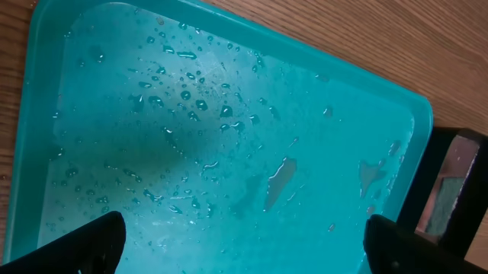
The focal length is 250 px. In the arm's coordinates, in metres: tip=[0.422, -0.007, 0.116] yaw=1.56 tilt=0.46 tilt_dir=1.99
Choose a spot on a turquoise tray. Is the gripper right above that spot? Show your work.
Turquoise tray: at (202, 128)
Going straight down, the gripper lands at: (182, 142)
Offset right in the image ~ 0.017 m
Offset up in the image ~ 0.010 m
Image right, in the arm's axes = (cos(yaw), sin(yaw)) = (cos(1.56), sin(1.56)) = (0.011, 1.000)
Image up, in the arm's axes = (-sin(yaw), cos(yaw)) = (-1.000, 0.011)
Move = offset right * image right + offset up * image up = 0.017 * (0.011, 1.000) + 0.010 * (-1.000, 0.011) = (-0.010, 0.017) m
Target = tip + move = (0.422, -0.007) + (-0.010, 0.017) = (0.412, 0.010) m
Length of the move = sqrt((-0.010)**2 + 0.017**2) = 0.01972 m
Lined up (within 0.02 m)? 0.01972 < 0.02, so yes
